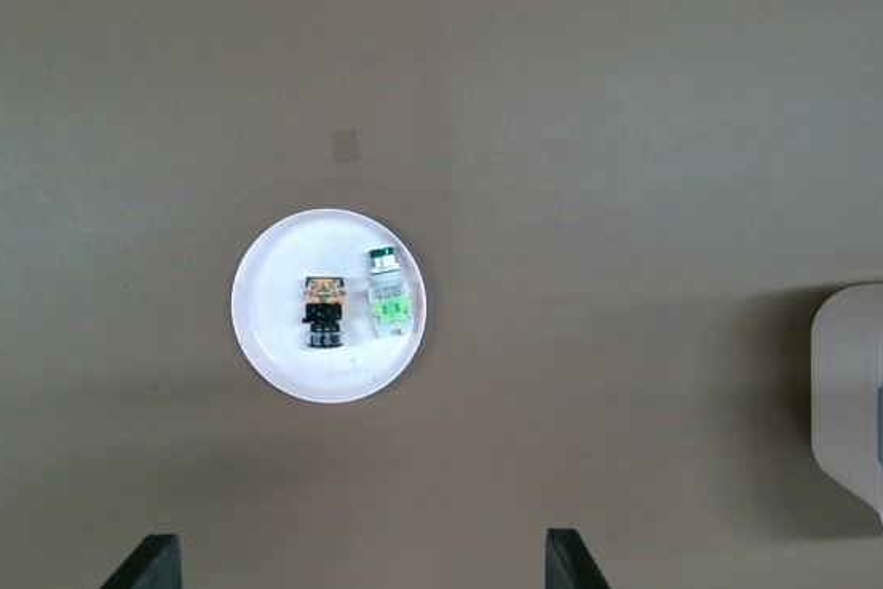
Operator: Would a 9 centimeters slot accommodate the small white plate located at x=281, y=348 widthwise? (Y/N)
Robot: N
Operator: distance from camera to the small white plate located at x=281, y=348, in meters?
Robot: 0.604 meters
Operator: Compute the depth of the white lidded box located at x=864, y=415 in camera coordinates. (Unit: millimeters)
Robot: 499 millimeters
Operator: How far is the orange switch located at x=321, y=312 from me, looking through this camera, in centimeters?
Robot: 57.9 centimeters
